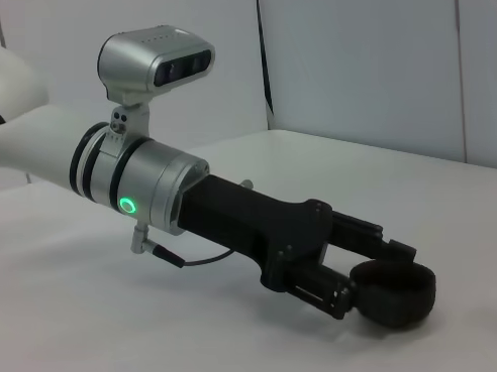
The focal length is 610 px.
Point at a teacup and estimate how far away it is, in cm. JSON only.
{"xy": [391, 293], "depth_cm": 36.4}
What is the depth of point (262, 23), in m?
1.002
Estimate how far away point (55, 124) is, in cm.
45.2
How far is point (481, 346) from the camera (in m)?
0.352
